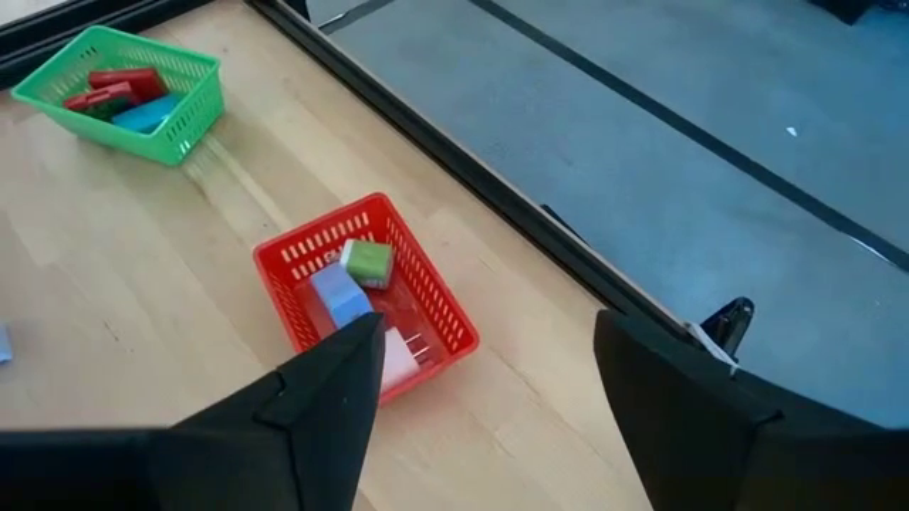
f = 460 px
the red basket at pixel (x=418, y=304) offset from gripper (L/R) (centimeters; positive means right): -4.1
forward reach from the jaw tips to the red basket at pixel (x=418, y=304) (centimeters): 25.6
axial distance tip to the light blue block at pixel (x=345, y=300) (centimeters): 20.0
hand lateral shift for the light blue block at pixel (x=345, y=300) (centimeters; count right as positive): -8.7
